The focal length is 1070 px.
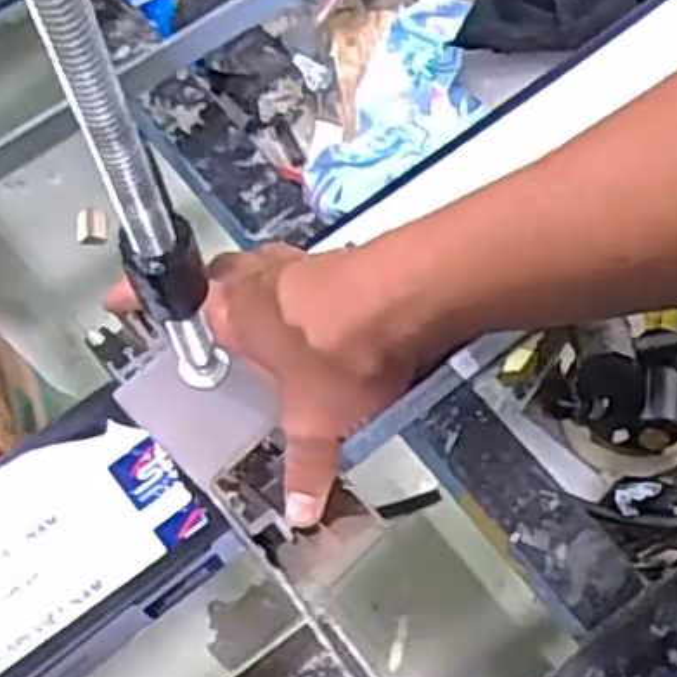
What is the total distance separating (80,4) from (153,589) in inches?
12.06

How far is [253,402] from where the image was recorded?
47.0 cm

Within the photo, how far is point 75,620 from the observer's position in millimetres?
494

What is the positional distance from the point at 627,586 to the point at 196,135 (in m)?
0.371

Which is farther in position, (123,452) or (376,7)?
(376,7)

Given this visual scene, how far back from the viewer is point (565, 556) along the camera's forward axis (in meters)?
0.547

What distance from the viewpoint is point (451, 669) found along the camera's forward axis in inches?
52.07

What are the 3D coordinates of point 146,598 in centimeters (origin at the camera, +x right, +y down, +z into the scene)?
(-9.2, 12.5, 50.9)

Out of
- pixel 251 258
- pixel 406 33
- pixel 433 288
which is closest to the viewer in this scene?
pixel 433 288

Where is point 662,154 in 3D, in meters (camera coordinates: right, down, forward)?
(0.102, -0.057, 0.333)

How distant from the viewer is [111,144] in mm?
330

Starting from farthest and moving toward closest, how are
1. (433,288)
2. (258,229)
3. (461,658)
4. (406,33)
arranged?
(461,658)
(406,33)
(258,229)
(433,288)

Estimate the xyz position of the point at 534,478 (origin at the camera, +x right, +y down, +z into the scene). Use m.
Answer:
(0.106, 0.076, 0.568)

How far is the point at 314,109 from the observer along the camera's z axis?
2.576 feet

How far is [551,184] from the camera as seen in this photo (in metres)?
0.361

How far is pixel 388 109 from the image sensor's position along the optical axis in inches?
29.36

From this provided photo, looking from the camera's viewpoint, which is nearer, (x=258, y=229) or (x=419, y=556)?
(x=258, y=229)

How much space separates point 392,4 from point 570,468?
1.269 feet

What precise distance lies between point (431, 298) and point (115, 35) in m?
0.405

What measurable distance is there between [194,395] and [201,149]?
9.19 inches

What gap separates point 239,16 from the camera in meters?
0.687

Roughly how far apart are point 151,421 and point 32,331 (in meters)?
1.105

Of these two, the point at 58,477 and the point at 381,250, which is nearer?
the point at 381,250
